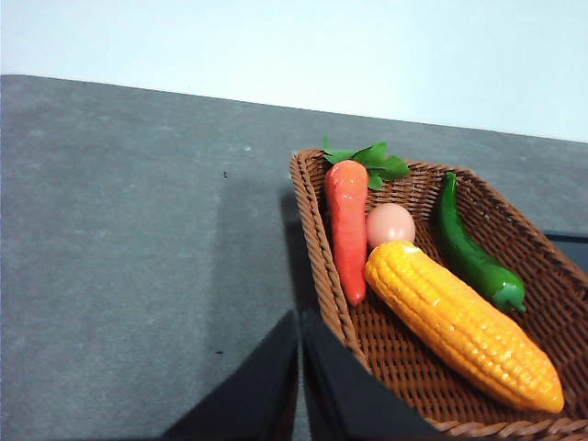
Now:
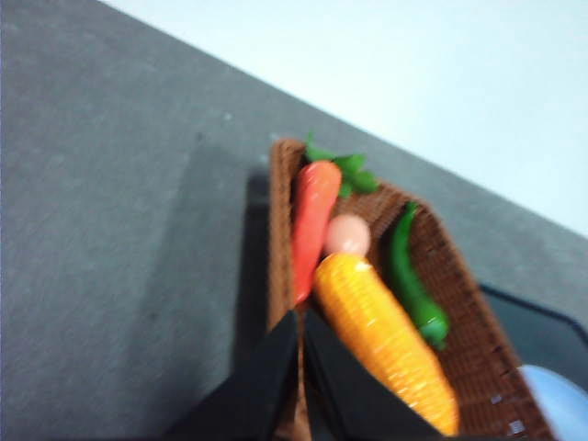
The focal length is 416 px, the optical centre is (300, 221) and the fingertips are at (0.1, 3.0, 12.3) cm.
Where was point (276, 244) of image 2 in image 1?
[314, 252]
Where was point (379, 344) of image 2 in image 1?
[452, 321]
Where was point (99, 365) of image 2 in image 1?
[177, 411]
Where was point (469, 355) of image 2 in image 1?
[555, 310]
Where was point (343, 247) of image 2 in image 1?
[388, 237]
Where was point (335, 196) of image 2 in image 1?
[366, 190]
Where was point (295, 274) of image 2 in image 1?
[343, 275]
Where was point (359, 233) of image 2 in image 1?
[402, 219]
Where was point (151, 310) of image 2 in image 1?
[216, 348]
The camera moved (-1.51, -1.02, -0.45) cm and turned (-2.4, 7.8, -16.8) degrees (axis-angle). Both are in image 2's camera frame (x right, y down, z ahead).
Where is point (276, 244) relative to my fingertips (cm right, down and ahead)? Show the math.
In image 1: (314, 252)
Lens distortion: small
With the camera's turn undone = (314, 252) rotated by (2.4, -7.8, 16.8) degrees = (251, 229)
Shift in x = 251 - 276 = -25 px
Pixels from centre = 251 - 300 = -49 px
Depth = (focal length * move right - pixels from centre * move ahead) / shift = (416 * (-1.51) - (-49) * (-0.45)) / (-25) = (-628.16 - 22.05) / (-25) = -650.21 / (-25) = 26.0 cm
Right of the camera = (x - centre x) * depth / focal length = (276 - 300) * 26.0 / 416 = -1.5 cm
Down from the camera = (y - centre y) * depth / focal length = (244 - 221) * 26.0 / 416 = 1.4 cm
Offset = (right, down, depth) - fingertips = (-1.5, 1.4, 26.0) - (0.1, 3.0, 12.3) = (-1.6, -1.6, 13.7) cm
Between the fingers? no
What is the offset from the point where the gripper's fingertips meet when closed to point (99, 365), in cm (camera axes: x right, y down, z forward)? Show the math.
In image 1: (177, 411)
Lens distortion: small
With the camera's turn undone = (177, 411) rotated by (2.4, -7.8, 16.8) degrees = (65, 348)
Shift in x = 65 - 99 = -34 px
Pixels from centre = 65 - 300 = -235 px
Depth = (focal length * move right - pixels from centre * move ahead) / shift = (416 * (-1.51) - (-235) * (-0.45)) / (-34) = (-628.16 - 105.75) / (-34) = -733.91 / (-34) = 21.6 cm
Right of the camera = (x - centre x) * depth / focal length = (99 - 300) * 21.6 / 416 = -10.4 cm
Down from the camera = (y - centre y) * depth / focal length = (365 - 221) * 21.6 / 416 = 7.5 cm
Offset = (right, down, depth) - fingertips = (-10.4, 7.5, 21.6) - (0.1, 3.0, 12.3) = (-10.5, 4.5, 9.3) cm
Between the fingers? no
